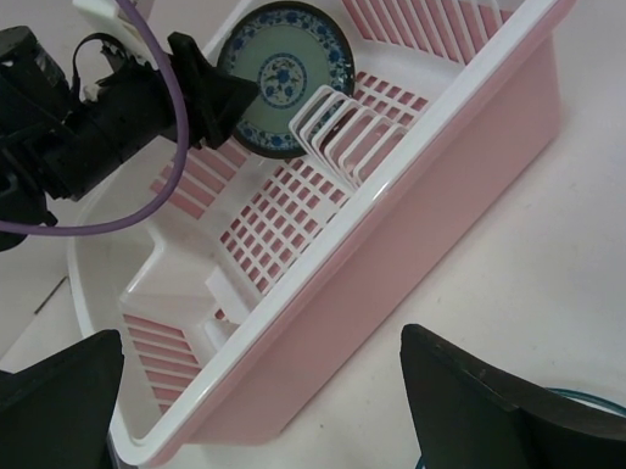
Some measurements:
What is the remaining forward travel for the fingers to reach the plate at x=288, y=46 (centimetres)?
I'd say 39.7 centimeters.
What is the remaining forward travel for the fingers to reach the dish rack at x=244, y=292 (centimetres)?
I'd say 22.4 centimeters.
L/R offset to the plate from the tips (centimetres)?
Close to 1.8 centimeters right.
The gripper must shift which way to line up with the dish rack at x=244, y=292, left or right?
Confirmed: left.
